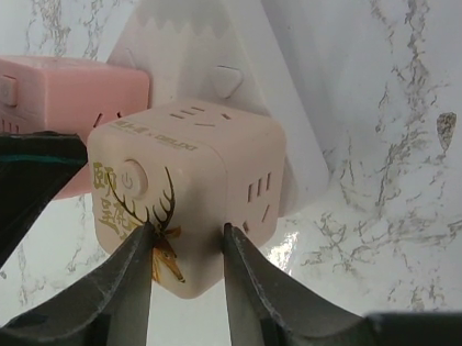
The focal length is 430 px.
The pink socket block at <31, 93> lies roughly 9.2 cm from the fingertips.
Projected onto the approach axis, the distance from the fingertips to the deer-printed block at <191, 167> comes to 0.7 cm.
